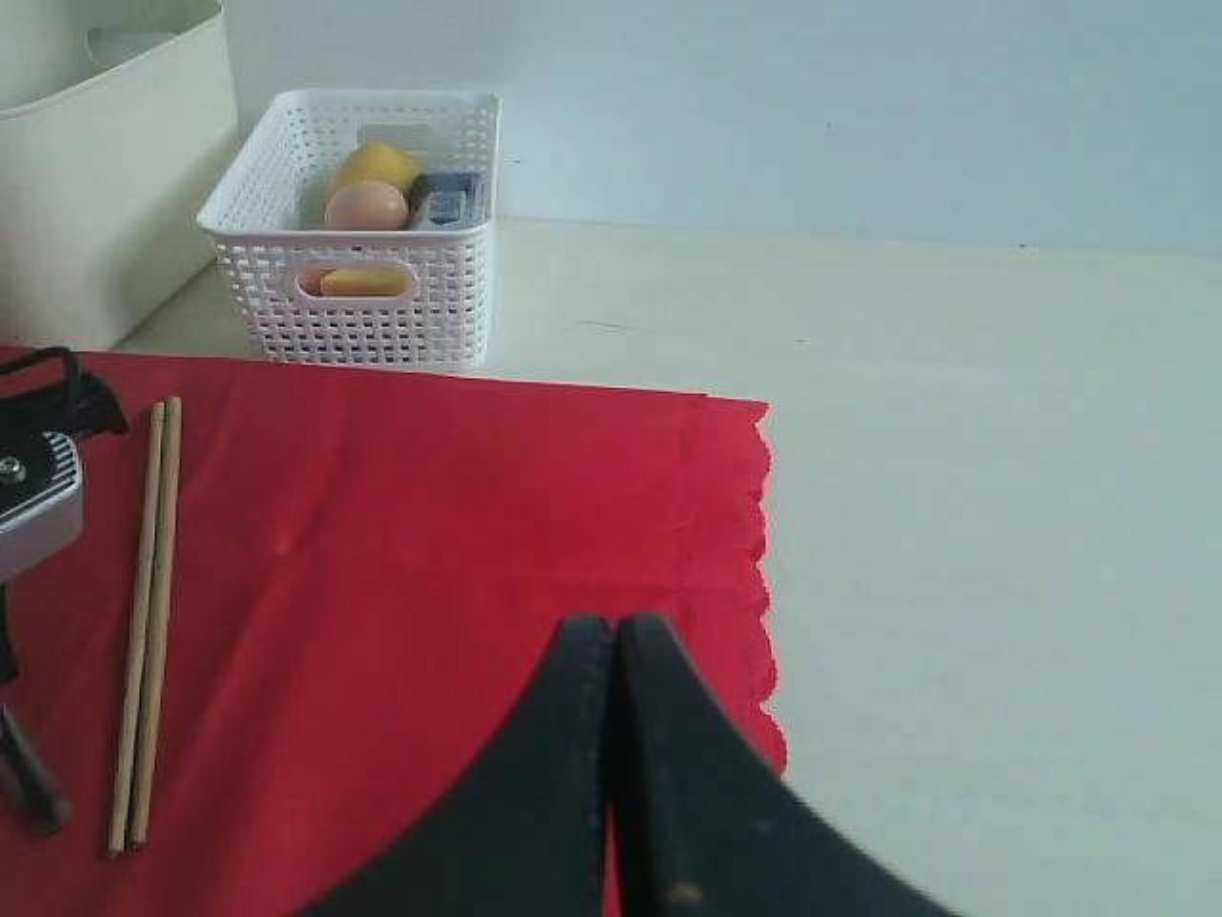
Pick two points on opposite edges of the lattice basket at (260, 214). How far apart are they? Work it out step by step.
Physical size ≈ 14.5 cm
Edges: (199, 222), (493, 232)
Size in pixels = √((493 - 199)² + (232 - 222)²) = 294 px
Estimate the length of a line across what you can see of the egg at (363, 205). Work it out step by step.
Physical size ≈ 5.0 cm
Edges: (327, 205), (407, 205)
Size in pixels = 407 - 327 = 80 px
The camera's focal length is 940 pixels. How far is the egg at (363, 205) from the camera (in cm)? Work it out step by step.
Distance from the camera = focal length · physical size / size in pixels = 940 · 5.0 / 80 = 58.8 cm
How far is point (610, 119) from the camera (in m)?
0.640
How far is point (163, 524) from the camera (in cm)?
41.7
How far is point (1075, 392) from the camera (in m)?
0.525
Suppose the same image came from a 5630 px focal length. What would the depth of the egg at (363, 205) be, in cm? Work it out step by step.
Distance from the camera = focal length · physical size / size in pixels = 5630 · 5.0 / 80 = 351.9 cm
